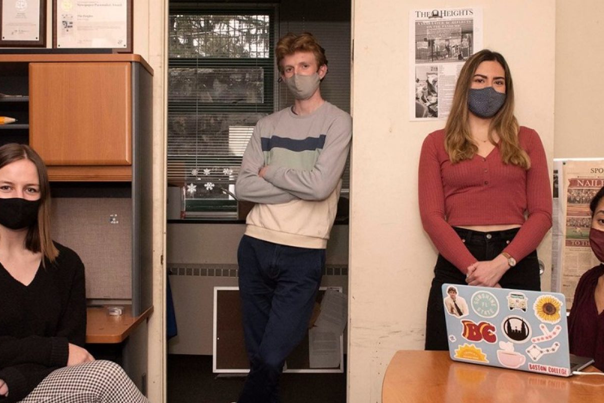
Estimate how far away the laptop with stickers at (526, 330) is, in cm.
161.1
